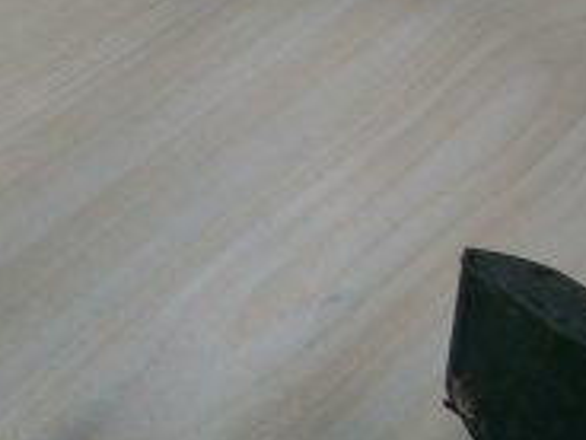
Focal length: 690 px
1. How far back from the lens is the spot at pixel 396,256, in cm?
Somewhere near 14.4 cm.
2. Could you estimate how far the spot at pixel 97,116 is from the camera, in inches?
Looks like 6.1 in.
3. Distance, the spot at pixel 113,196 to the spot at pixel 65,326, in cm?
I get 3.2 cm.
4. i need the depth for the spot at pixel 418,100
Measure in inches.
6.7 in or so.
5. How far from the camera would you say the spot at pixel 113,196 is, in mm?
144 mm, roughly.
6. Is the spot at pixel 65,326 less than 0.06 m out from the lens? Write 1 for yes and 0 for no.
0
